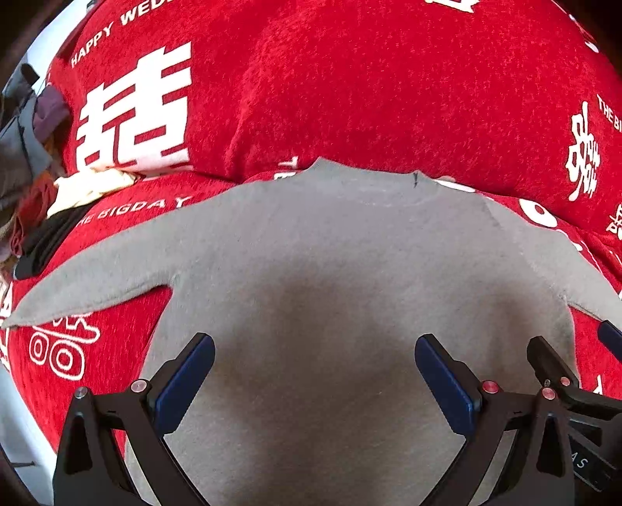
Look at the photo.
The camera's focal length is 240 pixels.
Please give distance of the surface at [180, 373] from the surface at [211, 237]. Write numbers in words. Twenty centimetres
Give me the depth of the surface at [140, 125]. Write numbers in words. Twenty-nine centimetres
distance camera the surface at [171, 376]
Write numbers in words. Seven centimetres
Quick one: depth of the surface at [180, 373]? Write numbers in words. Seven centimetres
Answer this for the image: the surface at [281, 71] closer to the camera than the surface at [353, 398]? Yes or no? No
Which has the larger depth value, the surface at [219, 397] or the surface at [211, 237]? The surface at [211, 237]
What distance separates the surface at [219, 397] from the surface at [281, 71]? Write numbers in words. Thirty-six centimetres
